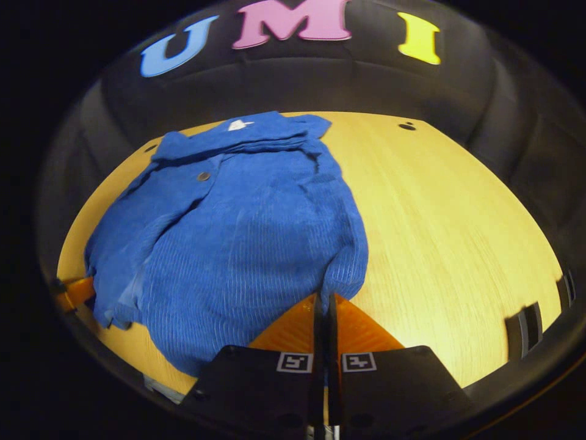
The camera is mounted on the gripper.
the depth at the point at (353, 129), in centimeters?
Approximately 41.1cm.
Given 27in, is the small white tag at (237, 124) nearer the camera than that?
yes
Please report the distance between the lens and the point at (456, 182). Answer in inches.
The point at (456, 182) sits about 9.5in away.
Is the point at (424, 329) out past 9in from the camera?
no
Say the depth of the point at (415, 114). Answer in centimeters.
50.6cm from the camera.
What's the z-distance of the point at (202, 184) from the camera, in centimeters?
Estimated at 26.8cm.
